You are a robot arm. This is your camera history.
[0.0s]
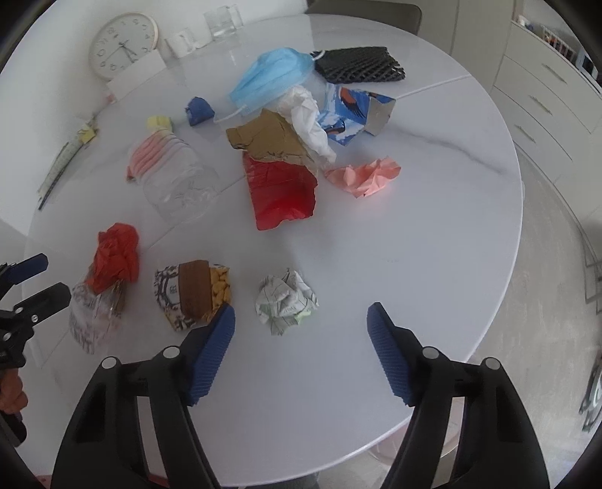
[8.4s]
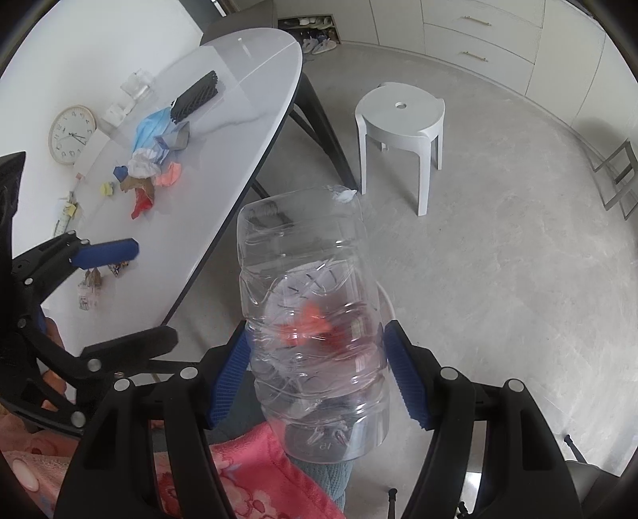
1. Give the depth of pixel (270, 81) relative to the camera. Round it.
Depth: 0.34 meters.
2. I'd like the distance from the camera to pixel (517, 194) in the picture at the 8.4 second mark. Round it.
Around 0.84 meters.
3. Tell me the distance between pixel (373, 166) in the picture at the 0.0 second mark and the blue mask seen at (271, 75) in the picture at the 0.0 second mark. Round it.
It's about 0.18 meters.
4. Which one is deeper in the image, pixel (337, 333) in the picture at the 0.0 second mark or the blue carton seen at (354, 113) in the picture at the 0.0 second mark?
The blue carton seen at (354, 113) in the picture at the 0.0 second mark sits farther back.
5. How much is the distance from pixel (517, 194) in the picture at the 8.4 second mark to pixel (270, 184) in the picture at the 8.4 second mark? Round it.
approx 1.25 meters
